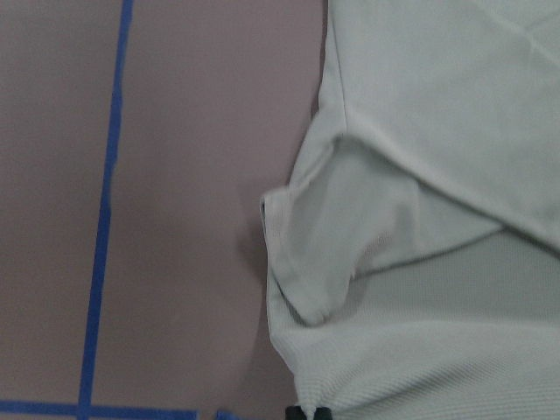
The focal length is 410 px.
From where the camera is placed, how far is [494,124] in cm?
37.4

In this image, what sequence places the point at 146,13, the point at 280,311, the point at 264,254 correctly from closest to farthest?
1. the point at 280,311
2. the point at 264,254
3. the point at 146,13

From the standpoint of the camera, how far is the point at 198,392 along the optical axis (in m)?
0.322

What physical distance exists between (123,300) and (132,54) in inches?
8.35

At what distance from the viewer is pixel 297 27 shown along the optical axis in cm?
36.7

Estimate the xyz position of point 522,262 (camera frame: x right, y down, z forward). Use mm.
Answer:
(210, 43, 352)

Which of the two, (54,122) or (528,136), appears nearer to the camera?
(54,122)

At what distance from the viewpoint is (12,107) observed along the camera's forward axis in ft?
1.138

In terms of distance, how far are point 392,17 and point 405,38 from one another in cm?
2.4

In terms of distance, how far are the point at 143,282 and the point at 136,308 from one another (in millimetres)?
21

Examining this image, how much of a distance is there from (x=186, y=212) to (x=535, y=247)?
305 millimetres

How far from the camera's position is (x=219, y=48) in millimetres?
365

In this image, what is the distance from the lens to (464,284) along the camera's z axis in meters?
0.343

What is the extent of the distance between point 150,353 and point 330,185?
7.91 inches

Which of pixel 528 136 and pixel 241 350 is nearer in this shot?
pixel 241 350

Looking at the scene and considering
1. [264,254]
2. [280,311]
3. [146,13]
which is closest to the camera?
[280,311]

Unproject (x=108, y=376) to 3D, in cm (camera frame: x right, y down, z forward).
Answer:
(-13.4, 12.8, 31.7)

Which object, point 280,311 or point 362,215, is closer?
point 280,311

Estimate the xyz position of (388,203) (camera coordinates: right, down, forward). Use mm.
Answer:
(91, -8, 344)

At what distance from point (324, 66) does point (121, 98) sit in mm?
180

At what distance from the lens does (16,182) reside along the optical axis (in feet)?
1.101

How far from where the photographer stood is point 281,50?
36.3 centimetres

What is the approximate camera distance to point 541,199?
36.2cm
